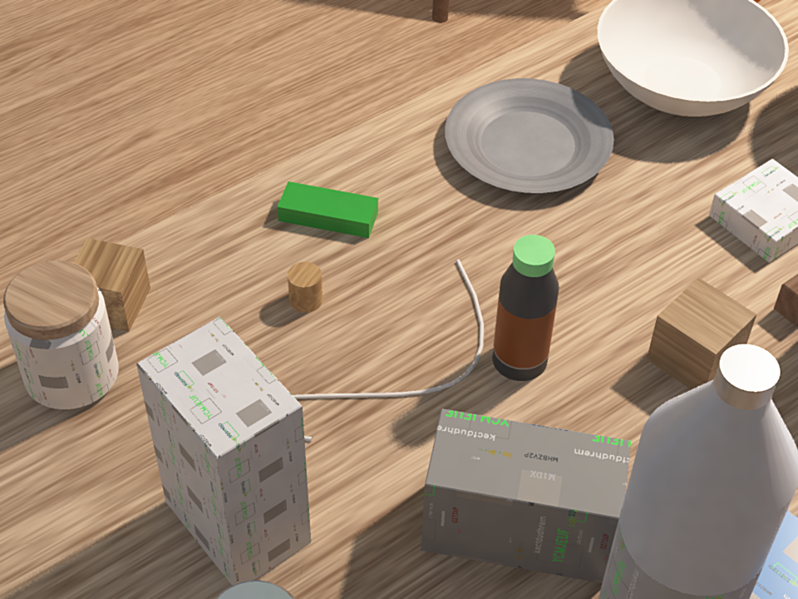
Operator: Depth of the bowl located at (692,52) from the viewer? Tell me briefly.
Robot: It's 1333mm away.
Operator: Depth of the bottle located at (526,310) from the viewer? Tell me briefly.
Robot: It's 1010mm away.
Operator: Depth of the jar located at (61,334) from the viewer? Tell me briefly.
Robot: It's 982mm away.
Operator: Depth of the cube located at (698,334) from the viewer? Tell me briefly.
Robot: It's 1038mm away.
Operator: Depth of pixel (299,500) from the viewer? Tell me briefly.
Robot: It's 926mm away.
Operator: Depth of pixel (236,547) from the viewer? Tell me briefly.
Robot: It's 910mm away.
